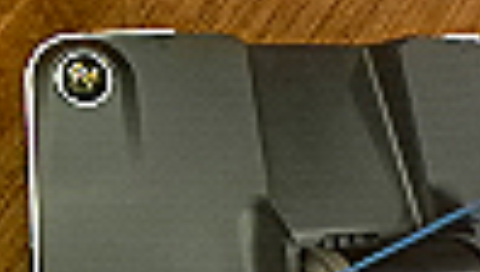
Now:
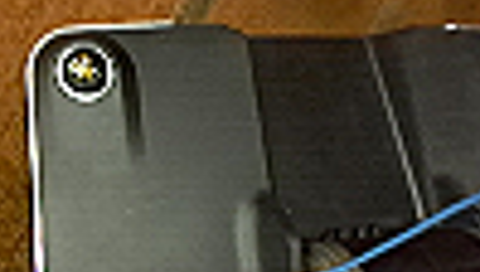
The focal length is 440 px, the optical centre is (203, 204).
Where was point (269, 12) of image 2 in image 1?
[286, 22]
